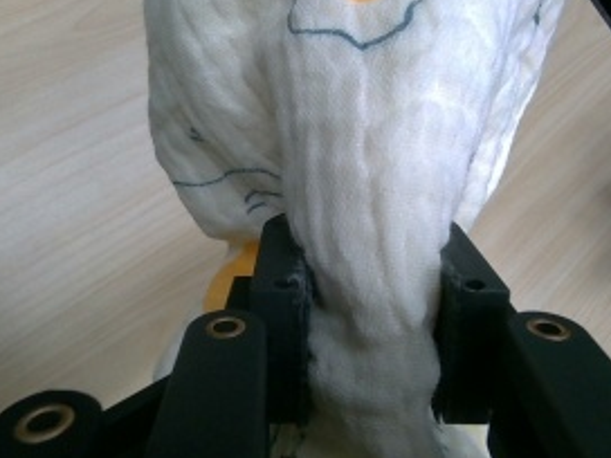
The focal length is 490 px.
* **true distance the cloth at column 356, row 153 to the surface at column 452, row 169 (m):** 0.017
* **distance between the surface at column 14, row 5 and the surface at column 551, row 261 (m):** 0.381
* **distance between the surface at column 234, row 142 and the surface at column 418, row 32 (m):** 0.039
